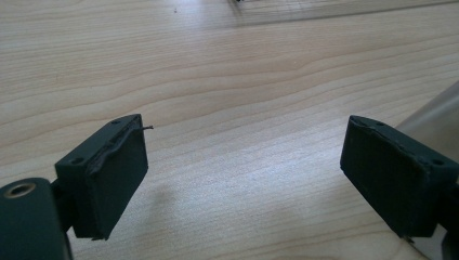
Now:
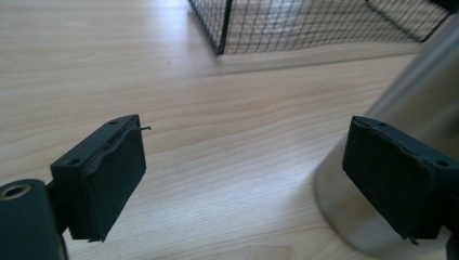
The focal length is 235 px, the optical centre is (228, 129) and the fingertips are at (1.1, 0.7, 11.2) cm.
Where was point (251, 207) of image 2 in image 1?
[286, 201]
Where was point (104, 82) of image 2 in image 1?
[93, 36]
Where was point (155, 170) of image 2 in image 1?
[157, 149]
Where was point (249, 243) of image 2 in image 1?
[285, 251]
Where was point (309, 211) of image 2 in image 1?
[363, 209]
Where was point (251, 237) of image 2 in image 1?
[287, 244]
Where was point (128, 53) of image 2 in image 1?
[124, 0]
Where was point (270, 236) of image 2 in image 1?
[312, 243]
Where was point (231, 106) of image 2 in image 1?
[255, 66]
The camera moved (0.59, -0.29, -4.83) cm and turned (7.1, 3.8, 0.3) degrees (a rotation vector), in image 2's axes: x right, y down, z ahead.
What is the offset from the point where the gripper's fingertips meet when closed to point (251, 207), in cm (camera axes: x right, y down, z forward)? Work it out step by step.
Same point in image 1: (286, 201)
Lens distortion: small
With the camera's turn undone = (286, 201) rotated by (-7.1, -3.8, -0.3) degrees = (272, 233)
Shift in y = 233 - 207 = 26 px
Pixels from centre = 233 - 129 = 104 px
Depth = (focal length * move down - pixels from centre * move ahead) / shift = (235 * (-0.29) - 104 * (-4.83)) / 26 = (-68.15 - (-502.32)) / 26 = 434.17 / 26 = 16.7 cm
Right of the camera = (x - centre x) * depth / focal length = (251 - 228) * 16.7 / 235 = 1.6 cm
Down from the camera = (y - centre y) * depth / focal length = (207 - 129) * 16.7 / 235 = 5.5 cm
Offset = (right, down, depth) - fingertips = (1.6, 5.5, 16.7) - (1.1, 0.7, 11.2) = (0.5, 4.8, 5.5) cm
Would the fingertips close on that exact spot? no
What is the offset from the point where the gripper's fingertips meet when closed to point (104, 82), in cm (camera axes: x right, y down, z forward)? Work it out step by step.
Same point in image 1: (93, 36)
Lens distortion: small
With the camera's turn undone = (93, 36) rotated by (-7.1, -3.8, -0.3) degrees = (77, 66)
Shift in x = 77 - 104 = -27 px
Pixels from centre = 77 - 228 = -151 px
Depth = (focal length * move right - pixels from centre * move ahead) / shift = (235 * 0.59 - (-151) * (-4.83)) / (-27) = (138.65 - 729.33) / (-27) = -590.68 / (-27) = 21.9 cm
Right of the camera = (x - centre x) * depth / focal length = (104 - 228) * 21.9 / 235 = -11.6 cm
Down from the camera = (y - centre y) * depth / focal length = (82 - 129) * 21.9 / 235 = -4.4 cm
Offset = (right, down, depth) - fingertips = (-11.6, -4.4, 21.9) - (1.1, 0.7, 11.2) = (-12.7, -5.1, 10.7) cm
Would the fingertips close on that exact spot? no
